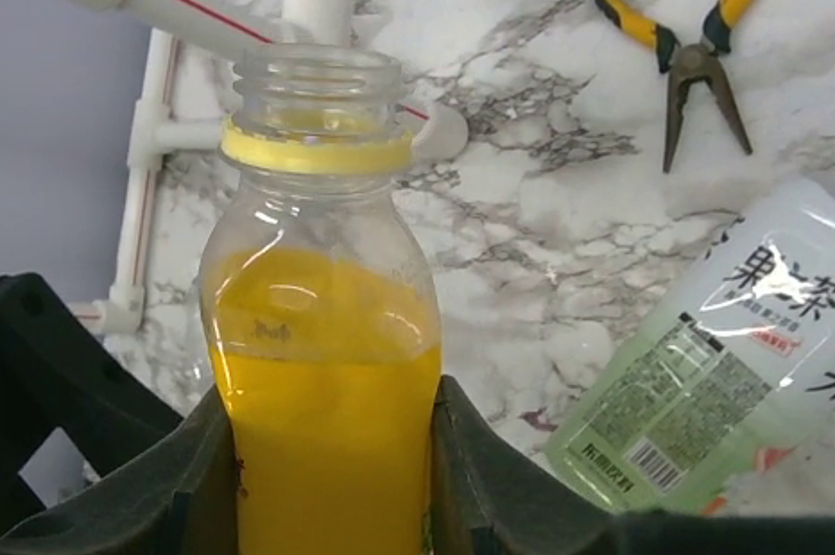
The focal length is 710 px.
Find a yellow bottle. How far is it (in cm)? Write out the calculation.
Location: (319, 296)
Opposite edges: (217, 384), (436, 384)
Apparent size = 436 - 217 = 219 px
True size: about 3.8 cm
Distance = focal length * true size / apparent size = 710 * 3.8 / 219 = 12.3 cm
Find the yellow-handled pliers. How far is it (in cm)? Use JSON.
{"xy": [692, 63], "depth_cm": 37.7}
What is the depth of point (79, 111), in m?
0.751
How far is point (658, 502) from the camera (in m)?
0.308
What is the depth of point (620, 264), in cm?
40.5
